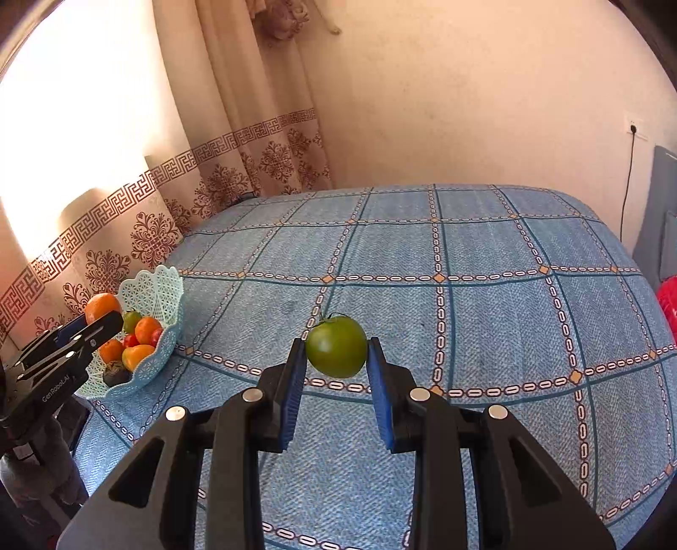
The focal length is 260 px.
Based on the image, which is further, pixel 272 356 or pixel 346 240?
pixel 346 240

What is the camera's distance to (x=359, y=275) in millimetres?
297

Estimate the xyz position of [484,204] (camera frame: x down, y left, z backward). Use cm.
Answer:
(-12.2, -24.2, -36.4)

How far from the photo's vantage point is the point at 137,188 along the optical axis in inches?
15.14

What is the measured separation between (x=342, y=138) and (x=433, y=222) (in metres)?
0.85

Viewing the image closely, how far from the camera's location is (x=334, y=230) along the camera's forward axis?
38.6 cm

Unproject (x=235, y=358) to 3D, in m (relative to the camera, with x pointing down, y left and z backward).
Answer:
(0.080, 0.102, -0.241)

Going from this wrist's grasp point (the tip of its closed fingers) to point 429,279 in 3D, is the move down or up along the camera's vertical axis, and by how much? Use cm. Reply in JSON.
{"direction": "up", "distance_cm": 3.6}

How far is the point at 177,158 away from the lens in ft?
1.54

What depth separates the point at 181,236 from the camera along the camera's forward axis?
52.0cm

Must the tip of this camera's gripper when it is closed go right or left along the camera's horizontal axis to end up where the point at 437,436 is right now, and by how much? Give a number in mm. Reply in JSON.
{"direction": "right", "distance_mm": 26}

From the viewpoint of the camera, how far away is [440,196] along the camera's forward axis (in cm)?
42.1

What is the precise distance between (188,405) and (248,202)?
0.52 meters

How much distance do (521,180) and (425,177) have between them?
17.12 inches

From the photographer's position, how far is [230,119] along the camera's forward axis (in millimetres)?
568

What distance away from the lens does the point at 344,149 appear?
104.8cm

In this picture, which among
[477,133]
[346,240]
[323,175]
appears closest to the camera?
[346,240]

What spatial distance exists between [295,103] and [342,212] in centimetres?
79.3

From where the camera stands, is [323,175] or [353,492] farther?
[323,175]

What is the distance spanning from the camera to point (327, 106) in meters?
0.94

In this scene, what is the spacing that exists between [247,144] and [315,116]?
43.1cm

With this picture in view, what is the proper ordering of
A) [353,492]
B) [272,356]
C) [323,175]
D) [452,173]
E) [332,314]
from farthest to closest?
[323,175] > [452,173] > [332,314] > [272,356] > [353,492]

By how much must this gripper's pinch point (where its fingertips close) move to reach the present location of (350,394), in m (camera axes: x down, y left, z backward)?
(0.055, -0.010, -0.064)

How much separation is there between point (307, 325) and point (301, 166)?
38.86 inches

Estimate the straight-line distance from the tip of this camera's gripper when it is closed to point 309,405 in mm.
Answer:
91

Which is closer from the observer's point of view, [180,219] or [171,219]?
[171,219]

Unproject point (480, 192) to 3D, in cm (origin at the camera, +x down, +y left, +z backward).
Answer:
(-15.9, -26.4, -40.5)
